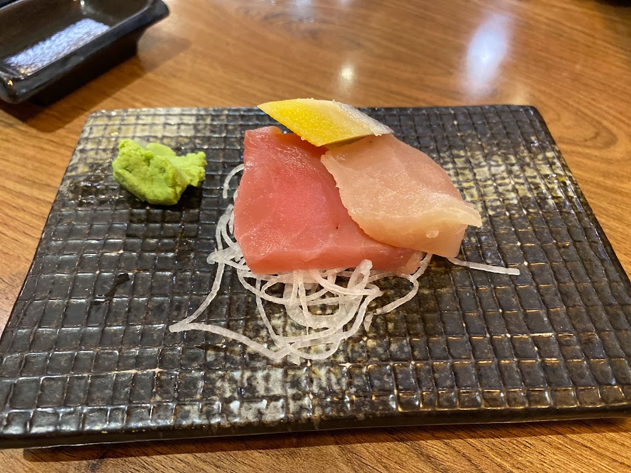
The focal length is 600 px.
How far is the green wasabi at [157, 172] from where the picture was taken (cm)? Approximately 19.8 centimetres
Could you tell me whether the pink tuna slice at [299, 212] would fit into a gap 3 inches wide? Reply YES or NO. YES
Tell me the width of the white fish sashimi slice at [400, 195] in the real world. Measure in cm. Approximately 3.0 centimetres
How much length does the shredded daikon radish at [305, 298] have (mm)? Approximately 104 millimetres
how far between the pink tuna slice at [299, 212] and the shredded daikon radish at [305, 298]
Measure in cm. Approximately 2.6 centimetres
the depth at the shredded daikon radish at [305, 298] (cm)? Approximately 17.9 centimetres
